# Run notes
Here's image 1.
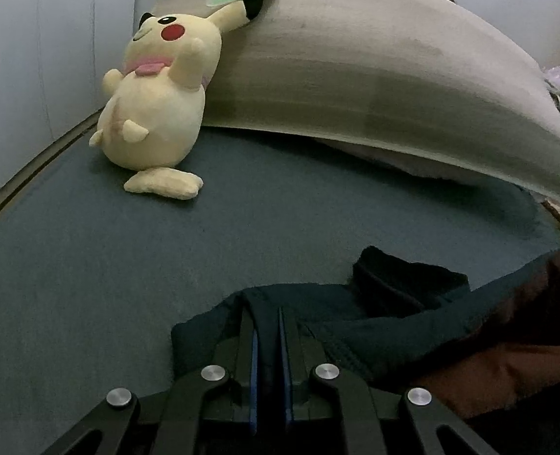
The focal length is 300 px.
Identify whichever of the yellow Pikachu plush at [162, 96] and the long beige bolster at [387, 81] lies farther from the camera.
the long beige bolster
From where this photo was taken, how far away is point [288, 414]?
0.069 metres
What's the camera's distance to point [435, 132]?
0.534 metres
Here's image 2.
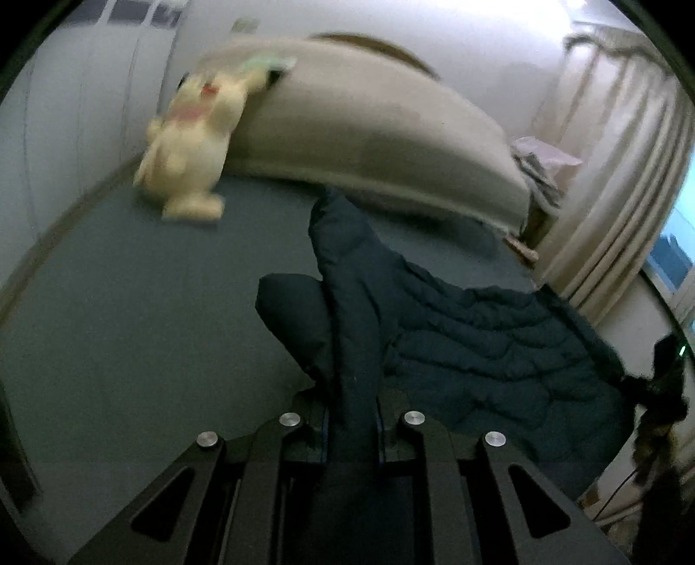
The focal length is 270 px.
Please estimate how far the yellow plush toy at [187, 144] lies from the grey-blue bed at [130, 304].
0.301 metres
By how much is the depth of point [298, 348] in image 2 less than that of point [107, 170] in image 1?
0.335 metres
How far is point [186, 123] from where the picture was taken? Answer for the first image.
0.413 metres
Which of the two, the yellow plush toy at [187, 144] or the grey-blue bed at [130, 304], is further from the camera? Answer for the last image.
the yellow plush toy
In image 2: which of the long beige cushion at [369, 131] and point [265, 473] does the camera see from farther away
the long beige cushion at [369, 131]
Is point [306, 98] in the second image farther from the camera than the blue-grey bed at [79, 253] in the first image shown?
yep
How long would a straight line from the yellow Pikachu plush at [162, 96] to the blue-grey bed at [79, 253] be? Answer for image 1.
0.244 metres
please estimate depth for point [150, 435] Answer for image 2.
0.172 metres
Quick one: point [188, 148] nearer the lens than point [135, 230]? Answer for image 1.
nope
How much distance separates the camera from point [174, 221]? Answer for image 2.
0.386 metres
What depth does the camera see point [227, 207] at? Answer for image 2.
0.475 metres
